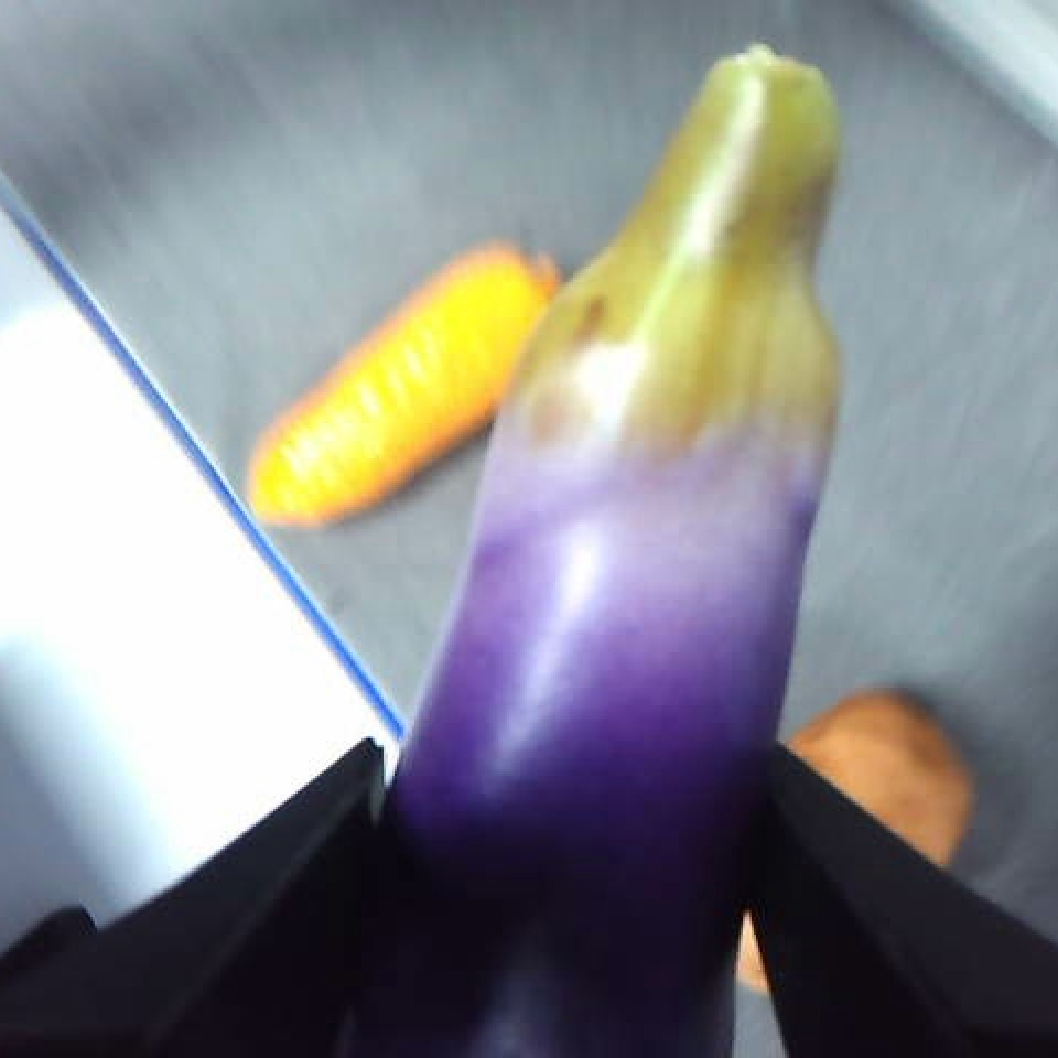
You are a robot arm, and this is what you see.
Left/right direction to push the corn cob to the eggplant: right.
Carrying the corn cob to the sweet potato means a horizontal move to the right in the frame.
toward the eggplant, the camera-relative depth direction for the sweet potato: closer
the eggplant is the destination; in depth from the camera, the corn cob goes closer
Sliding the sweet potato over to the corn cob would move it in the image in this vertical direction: up.
